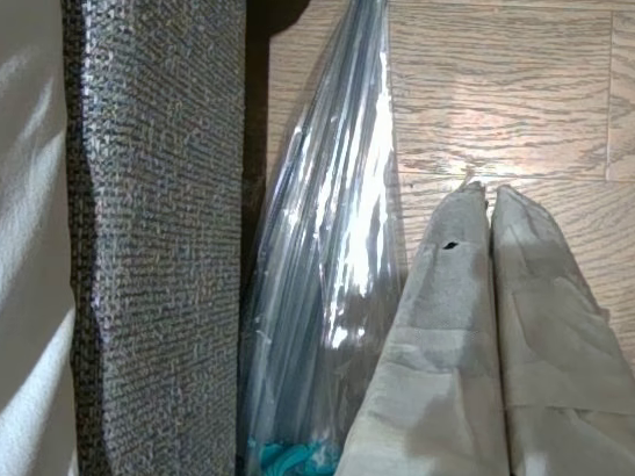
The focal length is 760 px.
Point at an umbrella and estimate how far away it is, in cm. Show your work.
Position in the image: (324, 287)
Opposite edges: (260, 234), (398, 260)
Span in the image = sqrt((398 - 260)**2 + (260 - 234)**2) = 140 px
Physical span ~ 10.3 cm
Depth = focal length * physical span / span in the image = 760 * 10.3 / 140 = 55.9 cm
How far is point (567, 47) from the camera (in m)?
0.59
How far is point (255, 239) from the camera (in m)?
0.57
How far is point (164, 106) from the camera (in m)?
0.33
